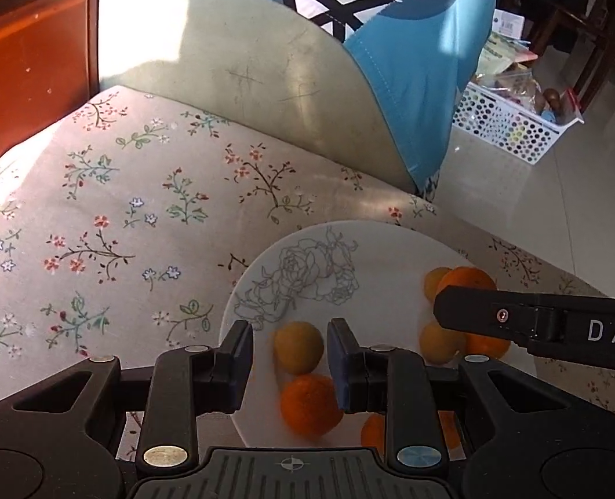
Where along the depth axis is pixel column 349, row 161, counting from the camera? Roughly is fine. 350 millimeters.
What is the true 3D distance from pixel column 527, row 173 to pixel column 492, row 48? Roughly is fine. 381 millimeters.
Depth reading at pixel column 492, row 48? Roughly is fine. 960 millimeters.
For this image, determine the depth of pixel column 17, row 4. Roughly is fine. 214 millimeters.
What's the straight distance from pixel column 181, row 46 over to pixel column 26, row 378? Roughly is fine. 278 millimeters.
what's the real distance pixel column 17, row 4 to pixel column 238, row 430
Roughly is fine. 307 millimeters.
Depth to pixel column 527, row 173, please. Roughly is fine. 1136 millimeters.
